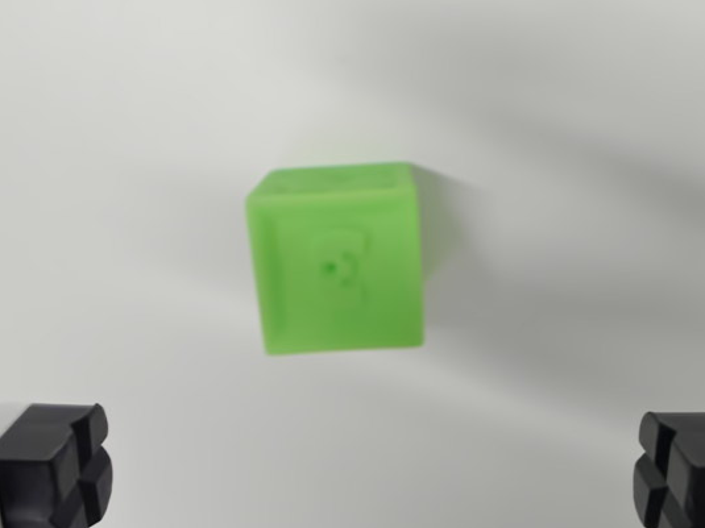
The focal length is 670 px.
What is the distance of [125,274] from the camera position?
269mm

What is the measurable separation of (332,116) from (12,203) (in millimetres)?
126

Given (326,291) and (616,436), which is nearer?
(326,291)

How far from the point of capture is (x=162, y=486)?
297mm

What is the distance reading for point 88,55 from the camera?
0.245 meters

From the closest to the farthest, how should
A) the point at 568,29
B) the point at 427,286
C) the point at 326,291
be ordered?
the point at 326,291, the point at 568,29, the point at 427,286

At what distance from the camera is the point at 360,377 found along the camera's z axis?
0.277 metres

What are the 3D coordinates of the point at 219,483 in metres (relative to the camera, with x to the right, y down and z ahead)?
(-0.057, 0.095, 0.296)

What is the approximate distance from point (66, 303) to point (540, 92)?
201 millimetres

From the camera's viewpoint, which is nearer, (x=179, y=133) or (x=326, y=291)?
(x=326, y=291)

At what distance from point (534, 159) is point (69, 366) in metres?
0.204

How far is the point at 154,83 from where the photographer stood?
246 millimetres

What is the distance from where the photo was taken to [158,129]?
0.824 ft

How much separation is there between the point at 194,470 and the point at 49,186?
132 mm

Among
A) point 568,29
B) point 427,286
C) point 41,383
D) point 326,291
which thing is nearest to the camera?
point 326,291

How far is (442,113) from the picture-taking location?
9.61 inches

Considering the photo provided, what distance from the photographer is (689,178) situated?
247mm

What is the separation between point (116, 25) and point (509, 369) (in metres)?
0.198

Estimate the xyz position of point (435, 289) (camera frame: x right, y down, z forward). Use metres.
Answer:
(0.033, 0.010, 0.264)

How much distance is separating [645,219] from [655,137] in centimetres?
3.1

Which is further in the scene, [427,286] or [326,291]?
[427,286]

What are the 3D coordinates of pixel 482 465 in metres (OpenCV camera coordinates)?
(0.056, 0.087, 0.287)

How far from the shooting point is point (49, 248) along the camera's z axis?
0.267 meters
